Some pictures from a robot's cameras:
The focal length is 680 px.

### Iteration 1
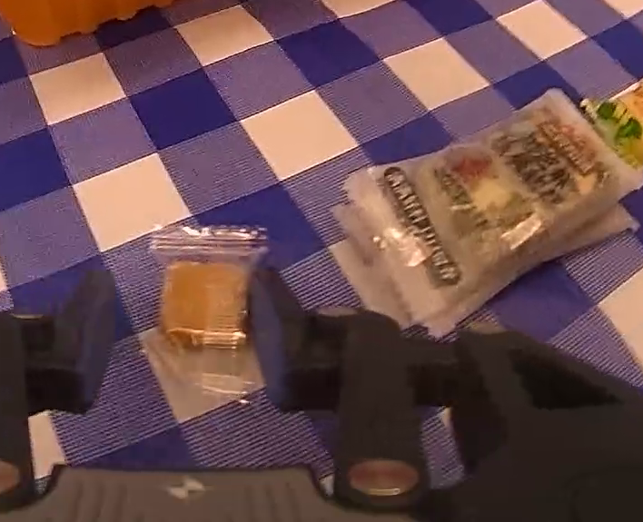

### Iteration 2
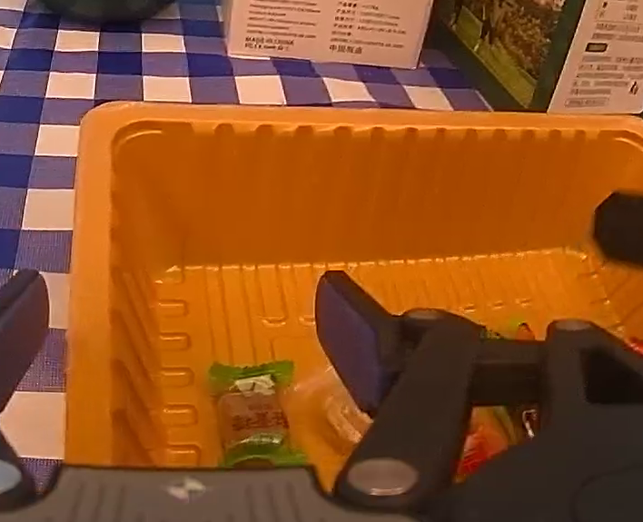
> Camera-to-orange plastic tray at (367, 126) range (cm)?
26.5 centimetres
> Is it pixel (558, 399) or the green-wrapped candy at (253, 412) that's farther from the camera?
the green-wrapped candy at (253, 412)
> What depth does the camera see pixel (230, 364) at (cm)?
25.6 centimetres
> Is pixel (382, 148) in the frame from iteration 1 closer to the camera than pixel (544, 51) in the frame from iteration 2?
yes
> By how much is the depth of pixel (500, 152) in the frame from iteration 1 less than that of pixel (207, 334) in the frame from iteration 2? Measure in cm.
8.0 centimetres
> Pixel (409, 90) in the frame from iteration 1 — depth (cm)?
22.3 centimetres
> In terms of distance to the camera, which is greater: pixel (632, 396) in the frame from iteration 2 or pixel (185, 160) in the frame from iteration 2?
pixel (185, 160) in the frame from iteration 2
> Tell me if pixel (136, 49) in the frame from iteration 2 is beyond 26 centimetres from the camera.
yes
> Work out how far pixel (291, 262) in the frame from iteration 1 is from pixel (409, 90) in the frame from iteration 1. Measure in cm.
7.8 centimetres
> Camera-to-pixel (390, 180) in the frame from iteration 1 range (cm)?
17.6 centimetres
